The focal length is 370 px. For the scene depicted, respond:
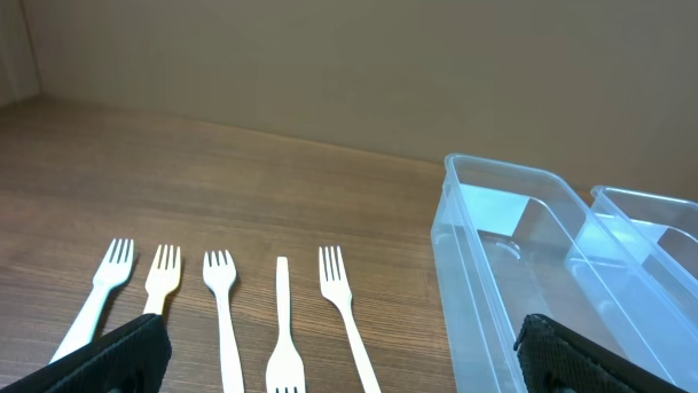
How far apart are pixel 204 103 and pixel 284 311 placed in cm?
43.3

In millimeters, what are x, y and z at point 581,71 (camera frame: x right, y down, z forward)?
(340, -183, 543)

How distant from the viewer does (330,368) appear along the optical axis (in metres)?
0.275

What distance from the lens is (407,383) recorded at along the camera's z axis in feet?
0.901

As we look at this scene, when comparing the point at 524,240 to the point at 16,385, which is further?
the point at 524,240

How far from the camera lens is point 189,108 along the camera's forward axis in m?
0.620

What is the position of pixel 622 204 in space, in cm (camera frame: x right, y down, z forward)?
(30.1, 0.9, 40.6)

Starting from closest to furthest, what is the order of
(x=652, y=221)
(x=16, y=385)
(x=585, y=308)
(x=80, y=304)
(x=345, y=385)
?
(x=16, y=385), (x=345, y=385), (x=80, y=304), (x=585, y=308), (x=652, y=221)

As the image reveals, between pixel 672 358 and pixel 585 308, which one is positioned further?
pixel 585 308

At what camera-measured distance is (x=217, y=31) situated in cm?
55.2

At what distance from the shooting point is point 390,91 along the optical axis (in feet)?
1.903

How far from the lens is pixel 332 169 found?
551 mm

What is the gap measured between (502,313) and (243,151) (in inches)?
17.48

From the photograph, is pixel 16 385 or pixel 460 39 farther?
pixel 460 39

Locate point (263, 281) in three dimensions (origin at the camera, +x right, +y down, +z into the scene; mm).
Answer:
(-79, 77, 339)

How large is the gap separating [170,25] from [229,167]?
0.805 feet

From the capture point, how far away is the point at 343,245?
0.401 meters

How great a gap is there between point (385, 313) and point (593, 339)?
0.647ft

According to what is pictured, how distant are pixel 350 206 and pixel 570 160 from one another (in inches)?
15.85

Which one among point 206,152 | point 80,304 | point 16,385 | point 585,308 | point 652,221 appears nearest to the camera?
point 16,385

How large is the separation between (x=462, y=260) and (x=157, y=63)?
1.812ft

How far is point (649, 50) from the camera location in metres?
0.523

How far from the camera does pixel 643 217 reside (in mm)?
414
